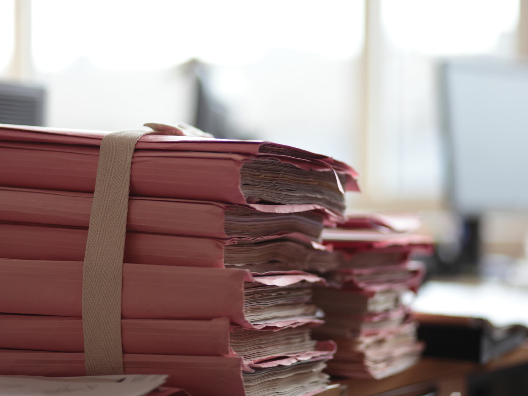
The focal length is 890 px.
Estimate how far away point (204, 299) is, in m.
1.00
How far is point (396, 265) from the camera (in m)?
1.34
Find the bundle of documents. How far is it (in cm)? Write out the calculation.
Position in the image: (370, 296)
Edges: (366, 376), (377, 215)
Size in pixels = sqrt((377 - 366)^2 + (376 - 215)^2) = 161 px
Actual size ≈ 23.4 cm
Distance from the camera = focal length * actual size / size in pixels = 890 * 23.4 / 161 = 129.4 cm
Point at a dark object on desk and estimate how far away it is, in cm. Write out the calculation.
Position in the image: (468, 338)
Edges: (418, 333), (522, 342)
Size in pixels = sqrt((522 - 418)^2 + (342 - 333)^2) = 104 px
Actual size ≈ 16.8 cm
Distance from the camera = focal length * actual size / size in pixels = 890 * 16.8 / 104 = 143.8 cm
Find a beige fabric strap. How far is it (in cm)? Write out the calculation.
Position in the image: (107, 255)
Edges: (97, 373), (116, 132)
Size in pixels = sqrt((116 - 97)^2 + (373 - 132)^2) = 242 px
Actual size ≈ 27.6 cm
Distance from the camera = focal length * actual size / size in pixels = 890 * 27.6 / 242 = 101.5 cm
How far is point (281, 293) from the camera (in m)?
1.11
